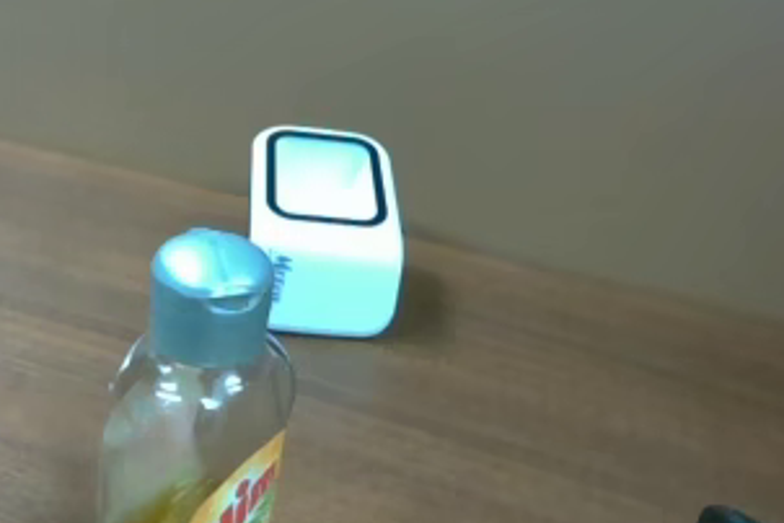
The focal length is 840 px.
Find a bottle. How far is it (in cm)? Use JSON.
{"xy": [205, 379], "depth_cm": 21.0}
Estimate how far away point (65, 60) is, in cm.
66.7
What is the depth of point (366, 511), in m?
0.369
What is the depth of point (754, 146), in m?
0.541
